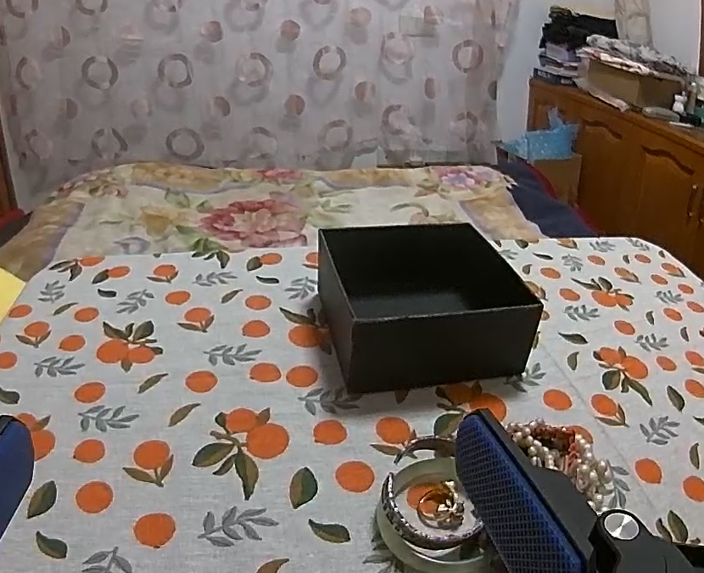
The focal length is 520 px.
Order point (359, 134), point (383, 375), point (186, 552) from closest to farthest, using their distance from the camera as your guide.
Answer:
point (186, 552), point (383, 375), point (359, 134)

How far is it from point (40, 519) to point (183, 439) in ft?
0.314

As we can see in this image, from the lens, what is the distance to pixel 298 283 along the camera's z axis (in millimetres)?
442

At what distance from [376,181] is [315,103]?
0.823 meters

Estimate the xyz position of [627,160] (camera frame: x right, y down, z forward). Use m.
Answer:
(1.037, -0.442, 1.697)

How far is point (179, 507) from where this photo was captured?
9.42 inches

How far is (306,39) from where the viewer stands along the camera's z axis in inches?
78.68

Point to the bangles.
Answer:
(428, 513)

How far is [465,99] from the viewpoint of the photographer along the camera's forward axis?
2222 millimetres

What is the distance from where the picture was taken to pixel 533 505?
0.271 feet

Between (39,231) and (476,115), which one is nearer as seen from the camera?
(39,231)

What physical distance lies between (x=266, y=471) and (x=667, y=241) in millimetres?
1713

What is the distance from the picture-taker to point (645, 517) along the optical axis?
243 mm

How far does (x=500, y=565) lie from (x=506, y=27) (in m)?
2.365

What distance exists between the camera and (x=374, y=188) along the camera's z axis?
4.830 feet

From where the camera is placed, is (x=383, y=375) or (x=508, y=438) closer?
(x=508, y=438)

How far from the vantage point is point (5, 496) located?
0.081 m

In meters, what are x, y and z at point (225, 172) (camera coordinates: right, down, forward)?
(-0.374, -0.342, 1.504)
